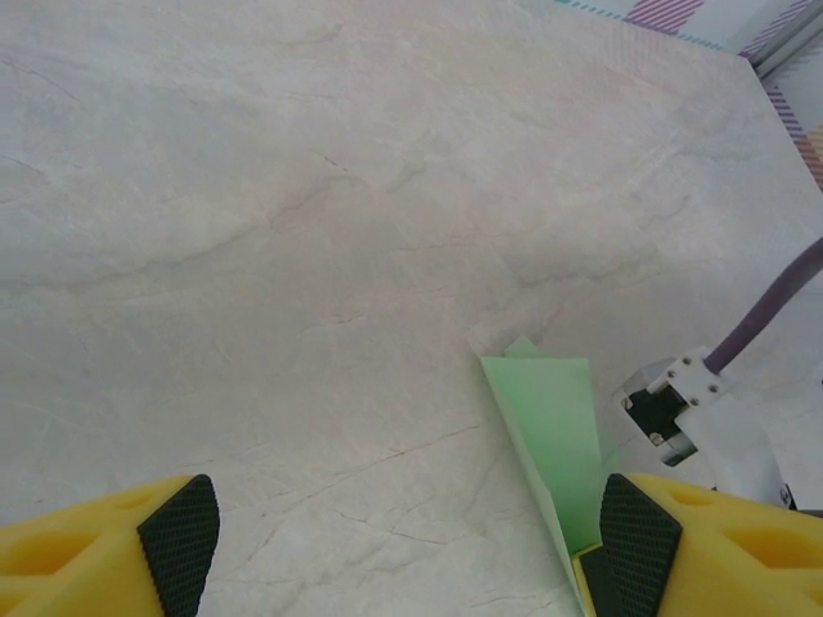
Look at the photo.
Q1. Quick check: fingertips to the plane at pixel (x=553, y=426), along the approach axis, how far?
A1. 16.5 centimetres

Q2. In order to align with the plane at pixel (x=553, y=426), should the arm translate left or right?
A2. Right

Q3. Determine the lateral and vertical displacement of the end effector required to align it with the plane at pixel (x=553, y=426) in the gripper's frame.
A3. Right 8.6 centimetres; down 11.6 centimetres

